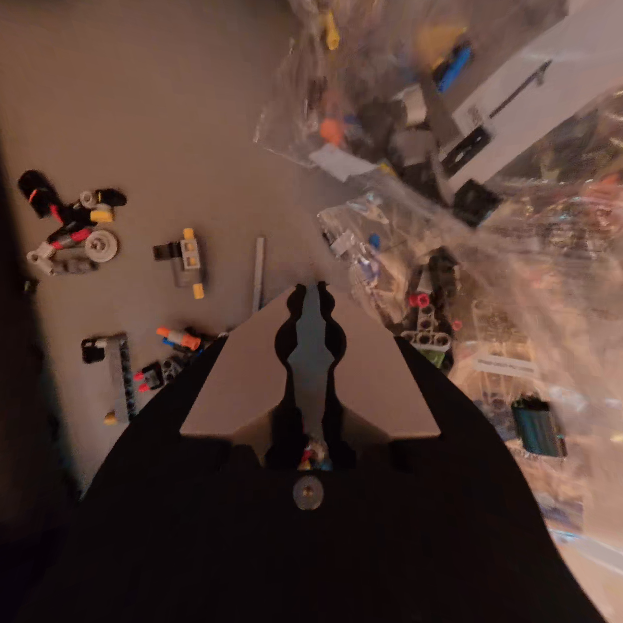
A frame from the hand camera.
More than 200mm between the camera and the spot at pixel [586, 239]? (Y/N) N.
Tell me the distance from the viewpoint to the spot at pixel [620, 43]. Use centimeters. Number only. 7.6
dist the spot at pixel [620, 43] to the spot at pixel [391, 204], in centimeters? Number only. 8.3
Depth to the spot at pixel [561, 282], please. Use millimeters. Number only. 116
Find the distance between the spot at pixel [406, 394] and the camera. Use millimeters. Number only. 74
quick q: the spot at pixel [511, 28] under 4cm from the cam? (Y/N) N.
